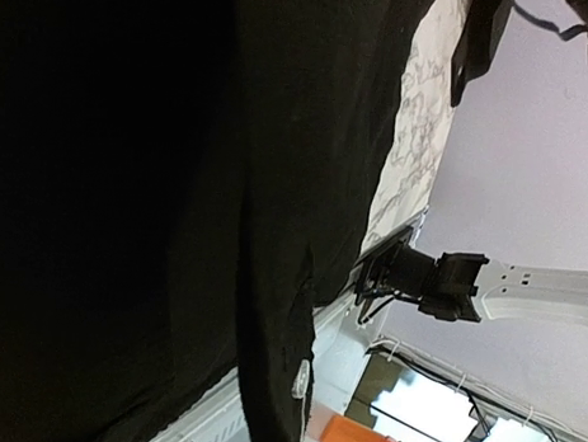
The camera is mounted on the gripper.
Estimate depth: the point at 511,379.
721 millimeters, roughly.
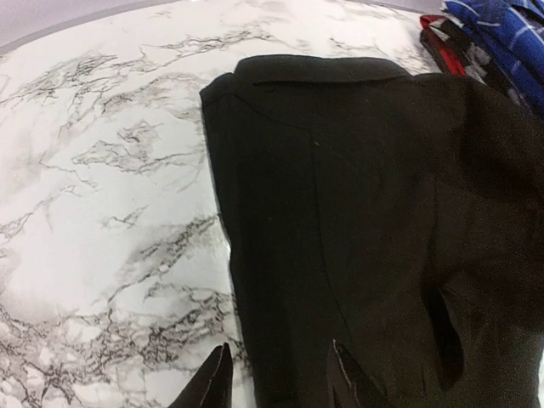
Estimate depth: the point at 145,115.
194 millimeters, roughly.
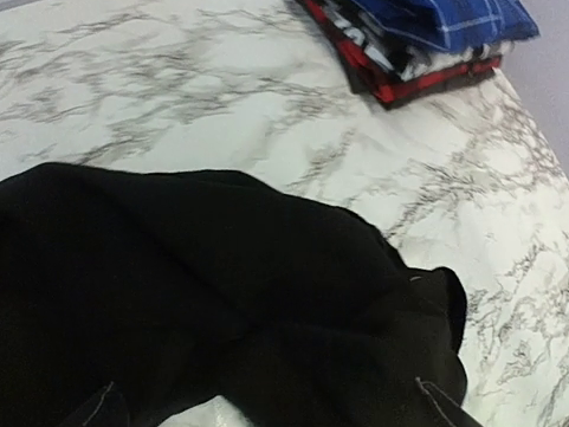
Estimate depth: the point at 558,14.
489 millimeters, roughly.
